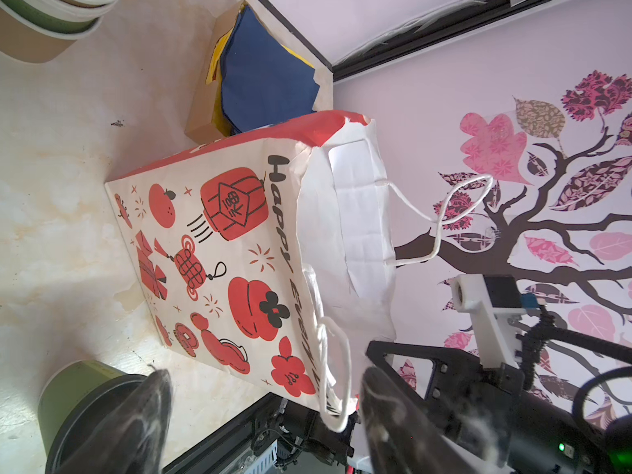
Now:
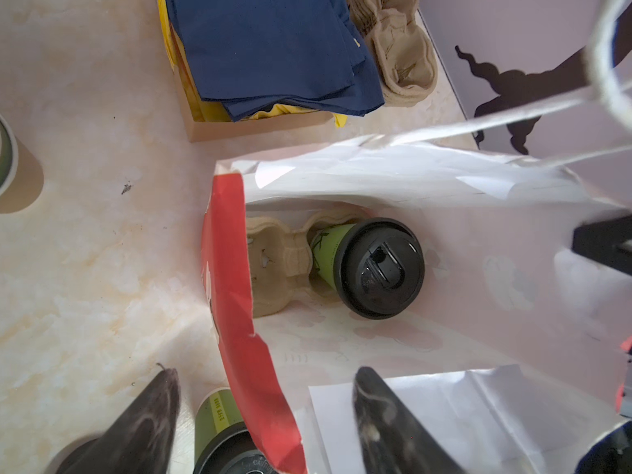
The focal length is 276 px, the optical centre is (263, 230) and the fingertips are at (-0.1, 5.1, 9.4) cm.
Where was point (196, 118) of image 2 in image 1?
[211, 121]
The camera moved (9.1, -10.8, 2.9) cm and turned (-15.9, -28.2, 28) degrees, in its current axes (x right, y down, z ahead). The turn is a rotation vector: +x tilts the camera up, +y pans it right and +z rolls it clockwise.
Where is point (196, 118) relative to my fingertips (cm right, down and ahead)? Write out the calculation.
Match in image 1: (211, 121)
Lens distortion: small
With the camera's turn undone = (211, 121) rotated by (15.9, 28.2, -28) degrees = (274, 34)
Parallax in y = 34 − 118 = -84 px
Pixels from centre = 34 − 230 = -196 px
Depth = (focal length × move down − pixels from centre × move ahead) ÷ parallax = (276 × (-10.8) − (-196) × 2.9) ÷ (-84) = (-2980.8 − (-568.4)) ÷ (-84) = -2412.4 ÷ (-84) = 28.7 cm
Right of the camera ≈ -7.0 cm
Down from the camera ≈ -10.9 cm
Offset = (right, down, depth) − fingertips = (-7.0, -10.9, 28.7) − (-0.1, 5.1, 9.4) = (-6.9, -16.0, 19.3) cm
Would the fingertips close on that exact spot? no
